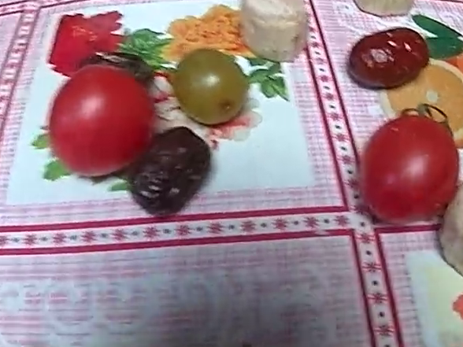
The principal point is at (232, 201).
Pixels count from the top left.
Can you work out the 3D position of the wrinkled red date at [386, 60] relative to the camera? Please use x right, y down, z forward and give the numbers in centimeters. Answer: (5.5, -5.5, 15.6)
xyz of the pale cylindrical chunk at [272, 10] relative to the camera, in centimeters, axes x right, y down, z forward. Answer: (1.5, -7.1, 15.6)
